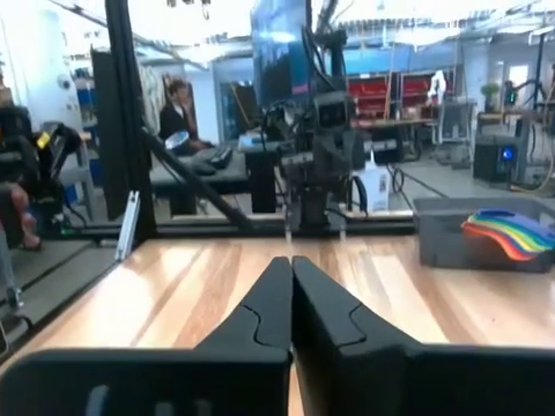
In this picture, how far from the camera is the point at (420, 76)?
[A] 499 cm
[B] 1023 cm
A
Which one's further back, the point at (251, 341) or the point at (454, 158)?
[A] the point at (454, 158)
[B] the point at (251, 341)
A
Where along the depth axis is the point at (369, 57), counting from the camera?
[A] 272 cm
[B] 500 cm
B
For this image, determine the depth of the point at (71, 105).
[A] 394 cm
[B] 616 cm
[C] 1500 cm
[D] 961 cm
A
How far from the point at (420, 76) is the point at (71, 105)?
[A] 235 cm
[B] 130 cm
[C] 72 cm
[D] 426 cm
D
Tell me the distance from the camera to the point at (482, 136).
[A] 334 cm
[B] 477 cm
B
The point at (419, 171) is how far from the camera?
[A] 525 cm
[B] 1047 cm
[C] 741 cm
A
